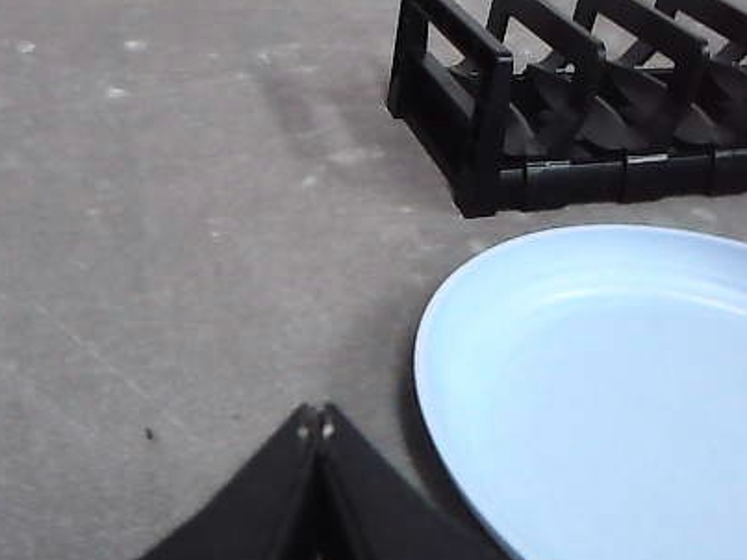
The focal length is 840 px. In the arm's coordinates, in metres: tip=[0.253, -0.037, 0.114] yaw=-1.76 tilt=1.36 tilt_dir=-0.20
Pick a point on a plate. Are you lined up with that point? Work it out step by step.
Plate: pixel (658, 408)
Where the gripper would land if lowered vertically: below the picture
Error right in the picture ≈ 0.126 m
Error up in the picture ≈ 0.122 m
Picture right, in the arm's axes = (cos(yaw), sin(yaw)) = (cos(-1.76), sin(-1.76)) = (-0.188, -0.982)
Picture up, in the arm's axes = (-sin(yaw), cos(yaw)) = (0.982, -0.188)
Move = error right × picture right + error up × picture up = 0.126 × (-0.188, -0.982) + 0.122 × (0.982, -0.188) = (0.096, -0.147) m
Goal = tip + move = (0.253, -0.037) + (0.096, -0.147) = (0.349, -0.184) m
Distance to move = √(0.096² + (-0.147)²) = 0.176 m
Lined up (within 0.02 m)? 0.176 ≥ 0.02, so no
